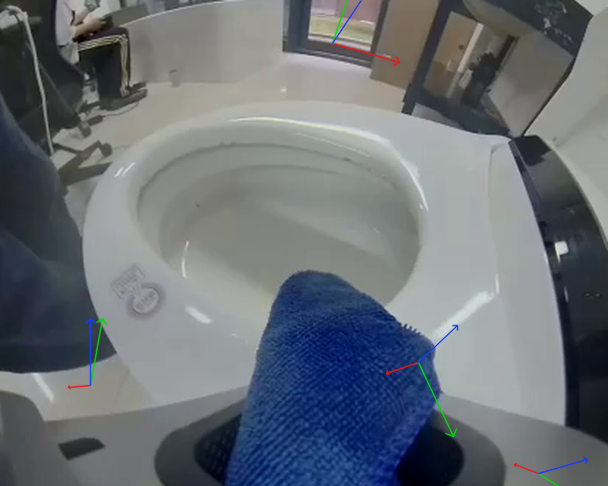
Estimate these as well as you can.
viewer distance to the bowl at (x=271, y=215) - 13 inches
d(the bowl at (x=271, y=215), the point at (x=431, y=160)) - 9 inches
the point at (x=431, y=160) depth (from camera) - 8 inches
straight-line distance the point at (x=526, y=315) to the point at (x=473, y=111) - 34 inches
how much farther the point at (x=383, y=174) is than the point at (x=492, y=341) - 6 inches
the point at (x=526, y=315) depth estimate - 4 inches
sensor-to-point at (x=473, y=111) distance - 24 inches
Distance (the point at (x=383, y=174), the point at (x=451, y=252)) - 5 inches
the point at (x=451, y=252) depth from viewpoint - 6 inches
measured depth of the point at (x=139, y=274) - 6 inches
